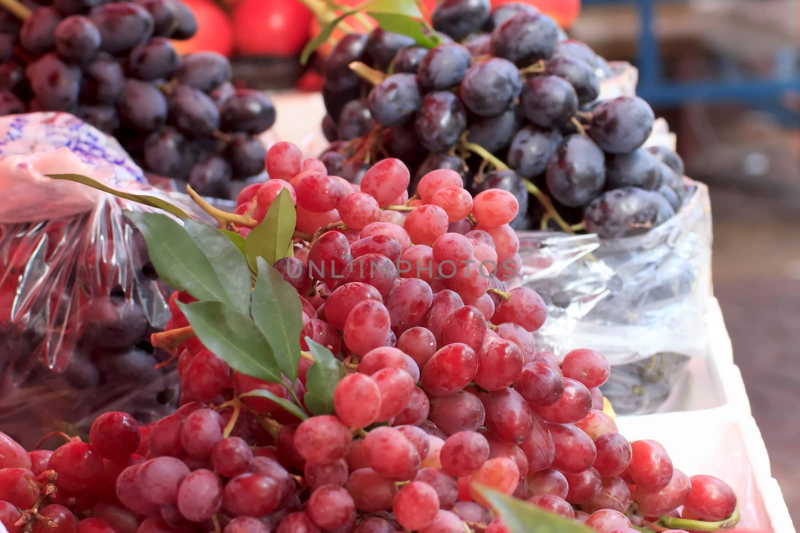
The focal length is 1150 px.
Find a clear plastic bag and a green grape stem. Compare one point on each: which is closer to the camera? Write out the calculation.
Clear plastic bag: at (628, 298), depth ≈ 62.9 cm
Green grape stem: at (701, 523), depth ≈ 47.8 cm
Comparison: 47.8 < 62.9
Answer: green grape stem
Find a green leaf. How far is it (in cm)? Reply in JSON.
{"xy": [123, 194], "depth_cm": 43.9}
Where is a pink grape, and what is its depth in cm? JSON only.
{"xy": [538, 446], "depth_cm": 43.0}
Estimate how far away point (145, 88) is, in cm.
70.7
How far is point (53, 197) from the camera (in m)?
0.585
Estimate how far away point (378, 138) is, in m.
0.656
